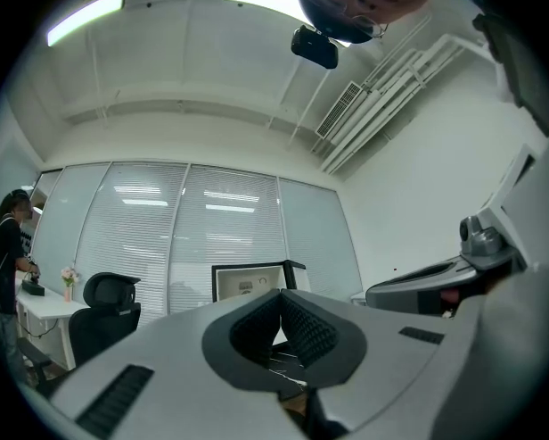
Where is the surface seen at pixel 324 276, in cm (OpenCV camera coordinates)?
(57.6, 64.7, 142.4)

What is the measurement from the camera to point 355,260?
1692mm

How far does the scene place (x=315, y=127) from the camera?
82.77 inches

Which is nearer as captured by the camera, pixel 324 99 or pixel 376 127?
pixel 376 127

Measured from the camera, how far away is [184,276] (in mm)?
964

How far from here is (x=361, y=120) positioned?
142.5cm

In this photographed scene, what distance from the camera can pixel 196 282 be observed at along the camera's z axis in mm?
979

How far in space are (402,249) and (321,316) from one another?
6.261ft

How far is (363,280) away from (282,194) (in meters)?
1.618

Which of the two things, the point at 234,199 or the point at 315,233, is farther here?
the point at 315,233

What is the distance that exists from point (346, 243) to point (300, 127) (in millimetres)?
2121

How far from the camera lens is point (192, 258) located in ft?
3.432

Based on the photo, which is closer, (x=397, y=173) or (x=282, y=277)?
(x=282, y=277)

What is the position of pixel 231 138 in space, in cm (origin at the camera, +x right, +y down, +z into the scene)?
(-65.4, -122.3, 181.3)

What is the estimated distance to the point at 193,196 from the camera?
1278mm

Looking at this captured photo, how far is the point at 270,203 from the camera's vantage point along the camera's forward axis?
5.174ft

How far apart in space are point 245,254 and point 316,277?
2.671 feet

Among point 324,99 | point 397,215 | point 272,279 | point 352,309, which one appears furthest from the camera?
point 324,99

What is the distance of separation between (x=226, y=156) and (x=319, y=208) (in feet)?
4.749

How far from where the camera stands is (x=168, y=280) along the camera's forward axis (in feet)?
2.935

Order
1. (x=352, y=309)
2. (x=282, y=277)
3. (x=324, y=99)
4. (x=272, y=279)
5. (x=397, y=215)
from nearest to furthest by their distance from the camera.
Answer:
(x=352, y=309), (x=282, y=277), (x=272, y=279), (x=397, y=215), (x=324, y=99)

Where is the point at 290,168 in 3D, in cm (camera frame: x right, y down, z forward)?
(25.0, -79.5, 198.1)

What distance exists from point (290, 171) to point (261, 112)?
3.567ft
